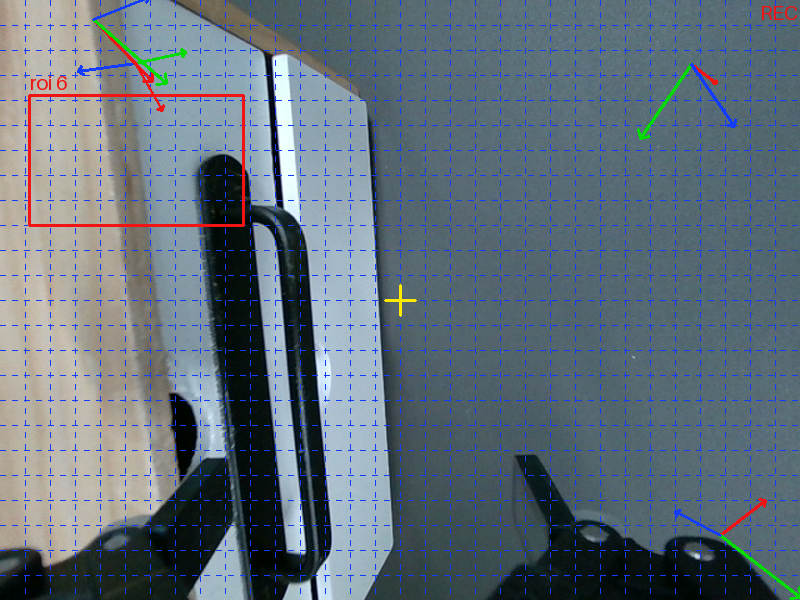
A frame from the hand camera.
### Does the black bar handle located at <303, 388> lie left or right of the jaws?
Left.

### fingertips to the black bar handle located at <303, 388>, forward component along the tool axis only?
Approximately 1.3 in.

